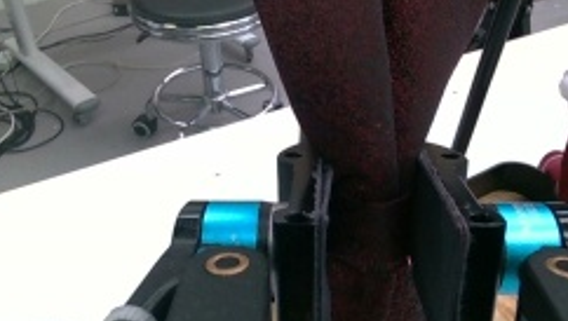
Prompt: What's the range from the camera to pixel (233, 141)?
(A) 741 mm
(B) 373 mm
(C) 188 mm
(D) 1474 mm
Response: (B) 373 mm

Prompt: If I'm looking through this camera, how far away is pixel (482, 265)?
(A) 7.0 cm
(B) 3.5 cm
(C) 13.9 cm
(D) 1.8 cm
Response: (A) 7.0 cm

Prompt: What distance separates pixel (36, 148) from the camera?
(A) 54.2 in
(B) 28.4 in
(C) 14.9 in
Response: (A) 54.2 in

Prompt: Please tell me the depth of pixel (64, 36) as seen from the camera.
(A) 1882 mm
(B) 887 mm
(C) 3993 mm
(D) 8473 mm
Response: (A) 1882 mm

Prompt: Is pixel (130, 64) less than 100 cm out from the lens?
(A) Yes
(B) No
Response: (B) No

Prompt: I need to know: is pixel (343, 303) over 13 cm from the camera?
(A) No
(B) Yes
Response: (A) No

